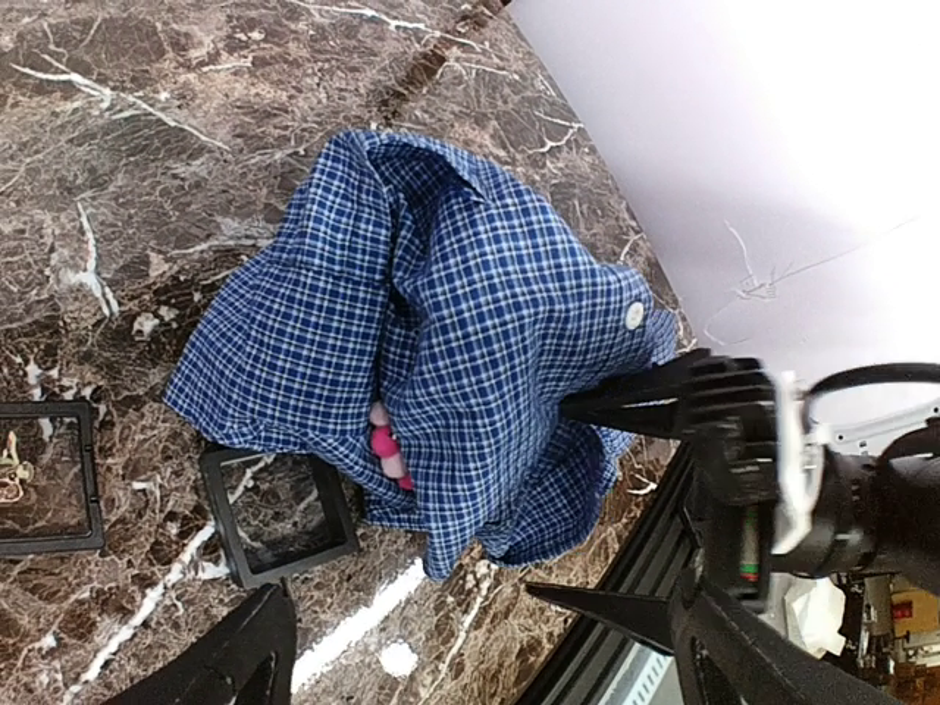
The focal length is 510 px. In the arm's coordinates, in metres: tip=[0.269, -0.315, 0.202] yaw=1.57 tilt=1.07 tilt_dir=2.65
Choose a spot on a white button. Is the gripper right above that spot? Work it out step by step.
White button: pixel (635, 315)
Where the gripper would land: (238, 582)
Gap right in the picture ≈ 0.111 m
Gap up in the picture ≈ 0.117 m
Picture right, in the arm's axes = (cos(yaw), sin(yaw)) = (cos(1.57), sin(1.57)) = (0.001, 1.000)
Picture up, in the arm's axes = (-sin(yaw), cos(yaw)) = (-1.000, 0.001)
Move = gap right · picture right + gap up · picture up = 0.111 · (0.001, 1.000) + 0.117 · (-1.000, 0.001) = (-0.117, 0.111) m
New position = tip + move = (0.269, -0.315) + (-0.117, 0.111) = (0.152, -0.204) m
Length of the move = √((-0.117)² + 0.111²) = 0.161 m
Lined up (within 0.02 m)? 0.161 ≥ 0.02, so no
